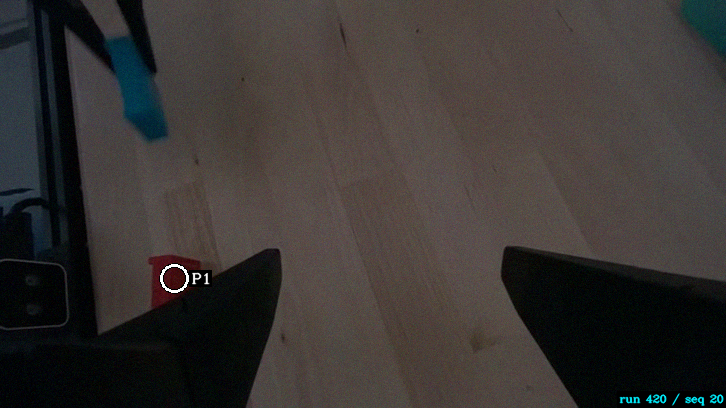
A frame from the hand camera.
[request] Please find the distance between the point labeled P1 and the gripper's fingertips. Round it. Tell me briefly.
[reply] The gap between the jaw tips and the point labeled P1 is about 7 inches.
